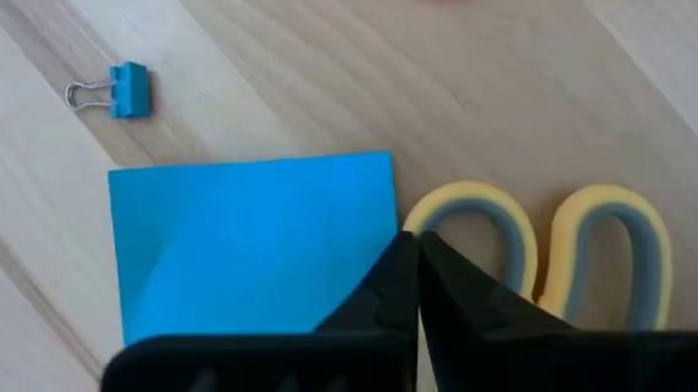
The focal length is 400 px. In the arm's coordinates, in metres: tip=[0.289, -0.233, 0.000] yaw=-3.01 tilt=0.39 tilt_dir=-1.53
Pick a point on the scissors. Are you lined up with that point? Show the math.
Scissors: pixel (531, 246)
Spot straight below the gripper: (411, 245)
Offset right in the picture ≈ 0.029 m
Offset up in the picture ≈ 0.001 m
Picture right, in the arm's axes = (cos(yaw), sin(yaw)) = (cos(-3.01), sin(-3.01)) = (-0.991, -0.131)
Picture up, in the arm's axes = (-sin(yaw), cos(yaw)) = (0.131, -0.991)
Move = offset right · picture right + offset up · picture up = 0.029 · (-0.991, -0.131) + 0.001 · (0.131, -0.991) = (-0.029, -0.005) m
Goal = tip + move = (0.289, -0.233) + (-0.029, -0.005) = (0.260, -0.238) m
Length of the move = √((-0.029)² + (-0.005)²) = 0.029 m
Lined up (within 0.02 m)? 0.029 ≥ 0.02, so no
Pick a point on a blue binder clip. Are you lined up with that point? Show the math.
Blue binder clip: pixel (117, 88)
Spot straight below the gripper: (411, 245)
Offset right in the picture ≈ -0.081 m
Offset up in the picture ≈ 0.044 m
Picture right, in the arm's axes = (cos(yaw), sin(yaw)) = (cos(-3.01), sin(-3.01)) = (-0.991, -0.131)
Picture up, in the arm's axes = (-sin(yaw), cos(yaw)) = (0.131, -0.991)
Move = offset right · picture right + offset up · picture up = -0.081 · (-0.991, -0.131) + 0.044 · (0.131, -0.991) = (0.086, -0.033) m
Goal = tip + move = (0.289, -0.233) + (0.086, -0.033) = (0.375, -0.266) m
Length of the move = √(0.086² + (-0.033)²) = 0.092 m
Lined up (within 0.02 m)? 0.092 ≥ 0.02, so no
